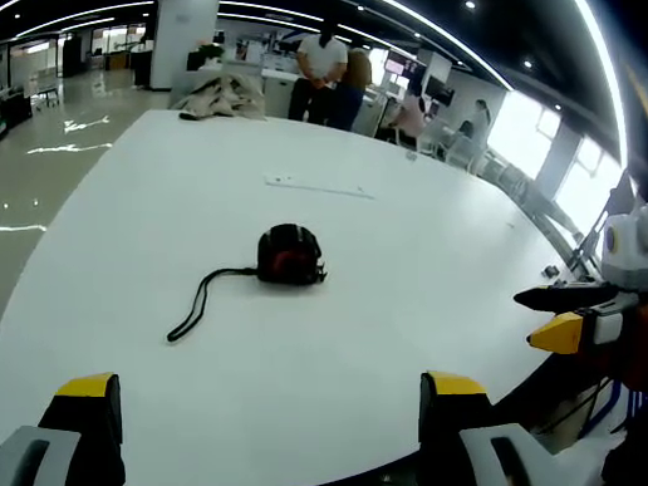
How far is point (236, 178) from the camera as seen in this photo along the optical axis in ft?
1.895

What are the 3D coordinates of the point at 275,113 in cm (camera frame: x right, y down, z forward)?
(-52.7, -153.4, 286.2)

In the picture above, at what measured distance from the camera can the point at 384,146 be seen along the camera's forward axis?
4.047 ft

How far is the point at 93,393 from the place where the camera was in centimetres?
5.7

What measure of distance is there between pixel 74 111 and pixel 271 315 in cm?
486.7

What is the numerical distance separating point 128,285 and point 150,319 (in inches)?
2.63

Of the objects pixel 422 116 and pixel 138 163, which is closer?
pixel 138 163

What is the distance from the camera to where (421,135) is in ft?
9.419

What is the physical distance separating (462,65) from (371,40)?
7.848ft

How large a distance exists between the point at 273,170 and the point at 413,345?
1.704 feet

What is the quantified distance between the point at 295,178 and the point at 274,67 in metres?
5.032

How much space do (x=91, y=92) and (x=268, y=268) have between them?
5.659m

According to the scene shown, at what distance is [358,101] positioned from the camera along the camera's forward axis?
276.1cm

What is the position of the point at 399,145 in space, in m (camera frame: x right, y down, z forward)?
(0.927, -1.145, 2.932)

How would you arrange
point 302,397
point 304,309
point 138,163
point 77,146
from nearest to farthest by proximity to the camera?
point 302,397, point 304,309, point 138,163, point 77,146

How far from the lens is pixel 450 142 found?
3.275 metres

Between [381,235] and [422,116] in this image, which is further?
[422,116]

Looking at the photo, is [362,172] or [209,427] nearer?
[209,427]

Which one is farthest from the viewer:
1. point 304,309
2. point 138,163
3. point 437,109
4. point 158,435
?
point 437,109

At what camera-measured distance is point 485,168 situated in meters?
4.200

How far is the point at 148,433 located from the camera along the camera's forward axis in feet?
0.576

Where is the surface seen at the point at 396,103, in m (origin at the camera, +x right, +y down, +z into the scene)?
(1.065, -1.916, 3.269)

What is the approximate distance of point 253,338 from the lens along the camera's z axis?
0.309 m
